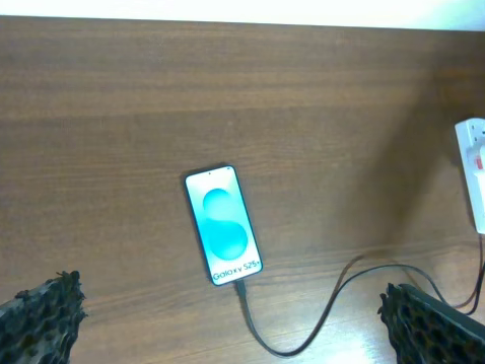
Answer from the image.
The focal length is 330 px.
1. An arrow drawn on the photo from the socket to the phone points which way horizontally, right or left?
left
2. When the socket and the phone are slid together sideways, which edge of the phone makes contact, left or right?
right
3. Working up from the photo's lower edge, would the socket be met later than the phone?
yes
